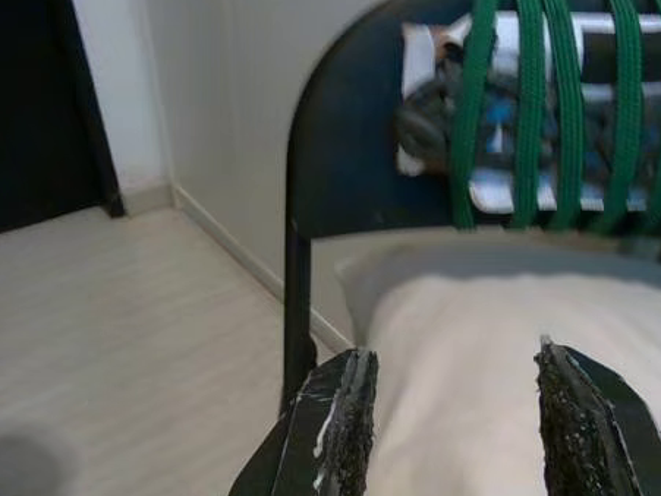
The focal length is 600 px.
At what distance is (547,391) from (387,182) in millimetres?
350

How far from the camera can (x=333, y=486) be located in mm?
74

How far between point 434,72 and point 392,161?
69 millimetres

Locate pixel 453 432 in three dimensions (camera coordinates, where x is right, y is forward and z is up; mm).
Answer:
(69, 328, -103)

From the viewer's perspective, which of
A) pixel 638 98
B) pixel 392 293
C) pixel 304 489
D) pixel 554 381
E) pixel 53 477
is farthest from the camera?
pixel 53 477

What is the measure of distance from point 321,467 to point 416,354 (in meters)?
0.344

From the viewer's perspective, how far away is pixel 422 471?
0.314 m

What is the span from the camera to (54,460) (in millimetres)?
971

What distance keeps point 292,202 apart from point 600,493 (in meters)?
0.397

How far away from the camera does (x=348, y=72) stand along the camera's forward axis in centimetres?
43.1

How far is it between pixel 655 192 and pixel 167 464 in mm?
829

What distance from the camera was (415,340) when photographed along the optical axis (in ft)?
1.398

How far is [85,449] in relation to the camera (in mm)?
983

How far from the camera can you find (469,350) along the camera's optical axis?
1.285ft

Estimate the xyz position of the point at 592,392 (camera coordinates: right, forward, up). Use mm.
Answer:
(38, 84, -21)

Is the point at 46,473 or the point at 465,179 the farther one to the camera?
the point at 46,473

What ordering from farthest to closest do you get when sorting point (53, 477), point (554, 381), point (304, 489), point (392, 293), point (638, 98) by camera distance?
1. point (53, 477)
2. point (392, 293)
3. point (638, 98)
4. point (554, 381)
5. point (304, 489)

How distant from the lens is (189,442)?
0.986 meters

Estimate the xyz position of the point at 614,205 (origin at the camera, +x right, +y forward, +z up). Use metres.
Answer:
(0.196, 0.402, 0.029)

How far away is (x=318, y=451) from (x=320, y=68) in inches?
15.66

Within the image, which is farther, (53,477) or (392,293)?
(53,477)

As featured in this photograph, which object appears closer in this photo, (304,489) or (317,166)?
(304,489)

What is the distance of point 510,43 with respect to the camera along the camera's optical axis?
39.2 centimetres
